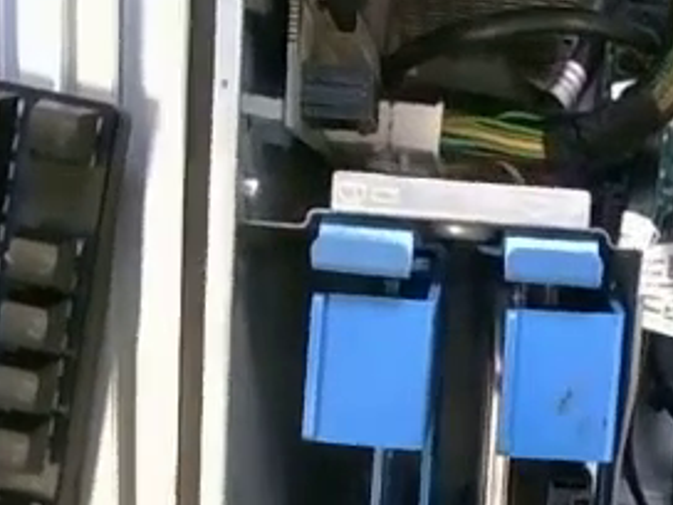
Find the depth of the surface at [374, 53]. Answer in inches.
9.2 inches
the depth at the surface at [159, 372]? Answer in inches.
13.3 inches
Need the closer of the surface at [312, 132] and the surface at [139, 100] to the camera.
the surface at [312, 132]
The surface at [122, 466] is how far from the camera? Answer in inches.
13.4 inches
What depth would a depth sensor at the camera report for the surface at [651, 206]? Answer in inches.
9.7 inches
What's the depth of the surface at [622, 402] in this frame? Answer in inches.
6.6 inches
Tell me the distance between the surface at [139, 100] and the surface at [312, 132]. Answer in inches.
6.0 inches
